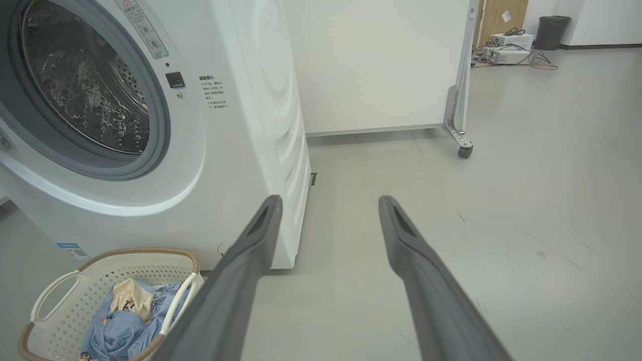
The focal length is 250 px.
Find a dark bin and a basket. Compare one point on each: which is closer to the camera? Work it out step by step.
Dark bin: at (553, 24), depth ≈ 198.0 cm
Basket: at (163, 266), depth ≈ 51.1 cm
Comparison: 51.1 < 198.0
Closer to the camera: basket
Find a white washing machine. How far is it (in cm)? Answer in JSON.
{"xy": [172, 106], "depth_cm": 36.5}
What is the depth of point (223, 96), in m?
0.34
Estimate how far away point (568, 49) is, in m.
2.06
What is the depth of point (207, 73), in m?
0.32
